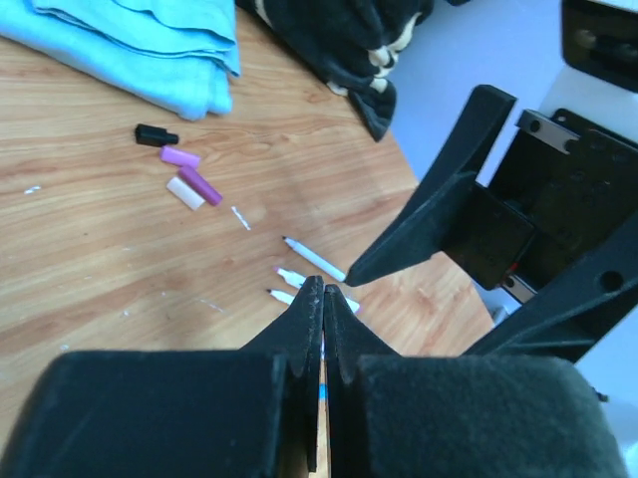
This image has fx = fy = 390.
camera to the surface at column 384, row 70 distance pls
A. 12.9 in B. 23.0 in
B. 23.0 in
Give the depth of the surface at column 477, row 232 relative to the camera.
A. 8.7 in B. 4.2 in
A. 8.7 in
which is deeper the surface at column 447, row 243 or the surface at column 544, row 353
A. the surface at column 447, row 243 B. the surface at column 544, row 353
A. the surface at column 447, row 243
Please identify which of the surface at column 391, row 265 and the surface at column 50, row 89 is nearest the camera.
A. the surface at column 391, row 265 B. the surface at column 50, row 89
A. the surface at column 391, row 265
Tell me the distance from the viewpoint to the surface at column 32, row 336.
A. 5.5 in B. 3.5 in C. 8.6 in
C. 8.6 in
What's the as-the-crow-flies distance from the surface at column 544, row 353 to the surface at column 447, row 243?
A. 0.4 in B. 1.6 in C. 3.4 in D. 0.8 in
C. 3.4 in
